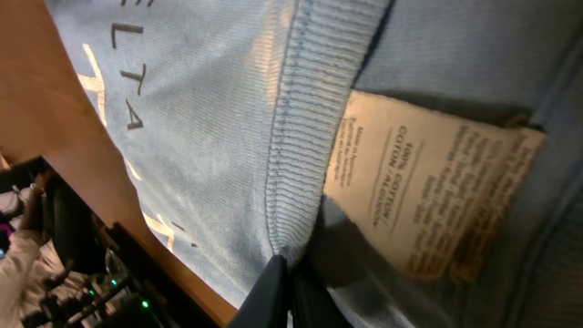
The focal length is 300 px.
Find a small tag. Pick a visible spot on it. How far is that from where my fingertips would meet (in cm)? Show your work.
Where the fingertips would meet: pixel (288, 271), depth: about 9.5 cm
Small tag: pixel (417, 159), depth: about 5.4 cm
Forward = object depth - fingertip depth = 5.4 - 9.5 = -4.1 cm
Right of the fingertips: about 2.4 cm
Down from the fingertips: about -3.5 cm
Total distance = sqrt(forward^2 + right^2 + down^2) = sqrt((-4.1)^2 + 2.4^2 + (-3.5)^2) = 5.9 cm
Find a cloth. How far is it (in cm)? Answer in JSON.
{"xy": [31, 264], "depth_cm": 148.9}
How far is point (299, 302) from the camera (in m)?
0.066
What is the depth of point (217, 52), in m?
0.083
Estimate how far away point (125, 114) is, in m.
0.121
